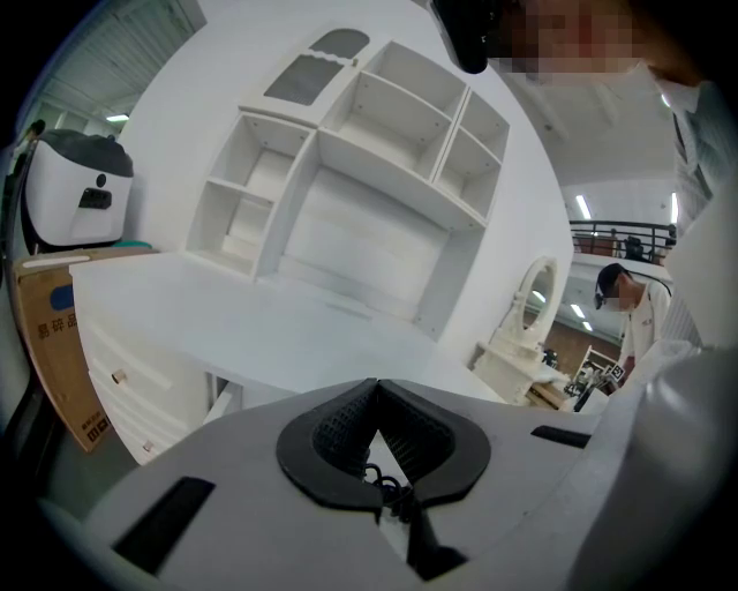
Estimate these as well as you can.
The estimated depth of the surface at (250, 277) from the camera is 44.6 cm.
The segment joining the surface at (300, 209) and the surface at (224, 397) has a length of 66.6 cm.
The surface at (250, 277) lies at a distance from the surface at (457, 351) of about 117.8 cm.
By my estimate, the surface at (510, 274) is 101.9 cm from the camera.
Seen from the camera, the surface at (479, 152) lies further off than the surface at (247, 369) by about 36.4 cm.
In the comparison between the surface at (224, 397) and the surface at (300, 209), the closer to the camera is the surface at (224, 397).
The estimated distance from the surface at (247, 369) to the surface at (479, 152) is 99.8 cm.
